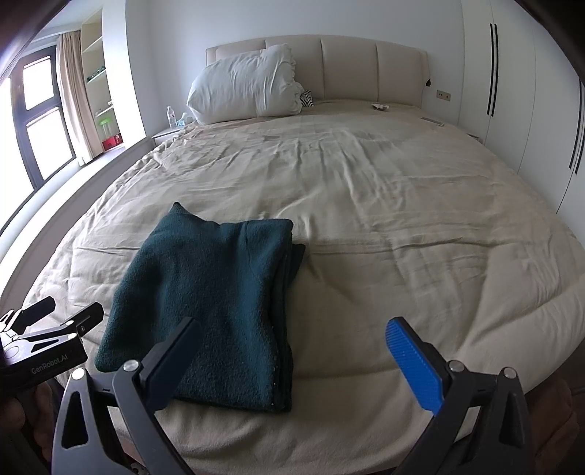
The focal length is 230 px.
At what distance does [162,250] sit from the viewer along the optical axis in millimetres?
297

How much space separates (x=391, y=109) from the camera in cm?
122.6

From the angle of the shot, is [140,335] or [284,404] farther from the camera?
[140,335]

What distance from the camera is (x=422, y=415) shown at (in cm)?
14.0

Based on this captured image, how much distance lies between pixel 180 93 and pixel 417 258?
2.27 meters

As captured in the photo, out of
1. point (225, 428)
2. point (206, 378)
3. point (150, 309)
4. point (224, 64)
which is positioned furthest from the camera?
point (224, 64)

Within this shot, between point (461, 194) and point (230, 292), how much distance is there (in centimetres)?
52.8

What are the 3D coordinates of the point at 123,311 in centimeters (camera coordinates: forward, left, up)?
(21.6, 21.3, -7.6)

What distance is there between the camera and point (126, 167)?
52.69 inches

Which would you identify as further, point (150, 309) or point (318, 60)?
point (318, 60)

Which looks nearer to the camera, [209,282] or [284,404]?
[284,404]

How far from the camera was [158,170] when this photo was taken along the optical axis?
2.005ft

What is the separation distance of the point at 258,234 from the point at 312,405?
23.6cm

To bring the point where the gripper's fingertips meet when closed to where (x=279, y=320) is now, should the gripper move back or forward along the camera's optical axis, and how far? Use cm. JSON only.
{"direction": "forward", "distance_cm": 9.7}

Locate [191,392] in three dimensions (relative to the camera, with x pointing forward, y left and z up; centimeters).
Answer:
(16.7, 9.7, -13.4)

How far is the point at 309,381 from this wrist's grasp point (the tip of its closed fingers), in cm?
10.0

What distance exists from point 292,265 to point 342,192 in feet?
0.68

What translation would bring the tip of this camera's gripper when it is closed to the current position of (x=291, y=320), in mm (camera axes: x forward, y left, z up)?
(102, 3, -37)

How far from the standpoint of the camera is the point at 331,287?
0.848ft

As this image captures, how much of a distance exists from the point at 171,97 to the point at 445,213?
7.546 feet

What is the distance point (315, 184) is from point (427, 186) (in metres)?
0.26

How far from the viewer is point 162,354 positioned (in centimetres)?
7.4

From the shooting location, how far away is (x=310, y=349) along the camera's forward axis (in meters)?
0.21

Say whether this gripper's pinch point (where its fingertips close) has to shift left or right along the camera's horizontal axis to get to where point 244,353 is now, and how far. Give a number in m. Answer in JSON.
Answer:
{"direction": "left", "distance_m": 0.049}

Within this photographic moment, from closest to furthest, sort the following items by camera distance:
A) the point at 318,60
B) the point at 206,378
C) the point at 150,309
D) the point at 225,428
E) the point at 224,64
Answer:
the point at 225,428, the point at 206,378, the point at 150,309, the point at 224,64, the point at 318,60

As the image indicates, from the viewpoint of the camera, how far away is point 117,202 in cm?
48.6

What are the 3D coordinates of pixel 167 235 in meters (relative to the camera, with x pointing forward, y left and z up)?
(0.321, 0.203, 0.026)
